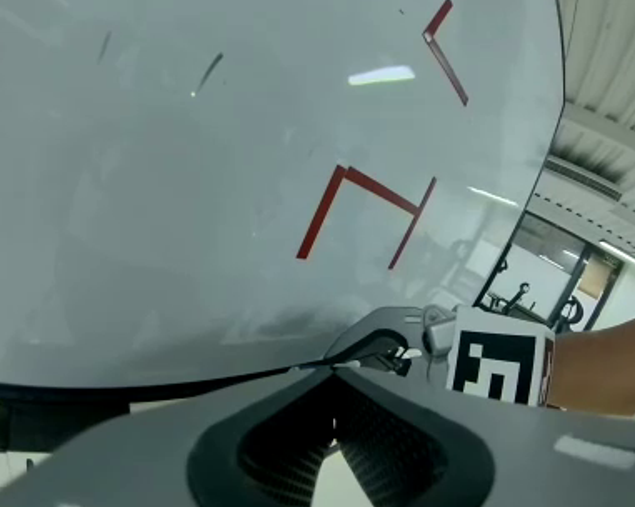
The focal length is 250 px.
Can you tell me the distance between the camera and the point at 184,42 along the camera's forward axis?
0.308ft

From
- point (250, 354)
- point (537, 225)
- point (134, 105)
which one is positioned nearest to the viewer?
point (134, 105)

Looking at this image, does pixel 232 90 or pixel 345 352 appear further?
pixel 345 352

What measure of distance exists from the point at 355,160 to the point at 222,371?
219mm

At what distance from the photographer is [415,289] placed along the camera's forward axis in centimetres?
38.2

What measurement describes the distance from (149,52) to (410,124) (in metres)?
0.206

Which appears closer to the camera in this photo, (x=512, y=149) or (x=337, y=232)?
(x=337, y=232)

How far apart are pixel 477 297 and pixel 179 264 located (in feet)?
2.907

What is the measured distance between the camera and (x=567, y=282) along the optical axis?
2899 millimetres

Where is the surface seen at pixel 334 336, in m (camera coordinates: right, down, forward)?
(0.020, 0.101, 0.298)

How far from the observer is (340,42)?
136 millimetres

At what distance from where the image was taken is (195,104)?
11.3 centimetres

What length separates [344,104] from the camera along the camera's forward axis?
161mm

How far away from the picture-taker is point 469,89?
0.760 ft

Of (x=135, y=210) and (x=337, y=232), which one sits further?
(x=337, y=232)

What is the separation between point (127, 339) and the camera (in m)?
0.148

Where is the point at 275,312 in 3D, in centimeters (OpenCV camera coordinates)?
(-3.7, 5.3, 22.0)

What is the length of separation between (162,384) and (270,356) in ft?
0.344

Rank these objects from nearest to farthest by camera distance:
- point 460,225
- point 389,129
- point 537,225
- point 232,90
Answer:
1. point 232,90
2. point 389,129
3. point 460,225
4. point 537,225

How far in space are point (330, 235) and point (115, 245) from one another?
0.514 feet

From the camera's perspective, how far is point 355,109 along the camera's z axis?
0.169 metres

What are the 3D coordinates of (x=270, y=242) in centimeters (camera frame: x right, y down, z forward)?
(-3.4, -0.8, 18.3)

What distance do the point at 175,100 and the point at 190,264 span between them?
9.6 cm
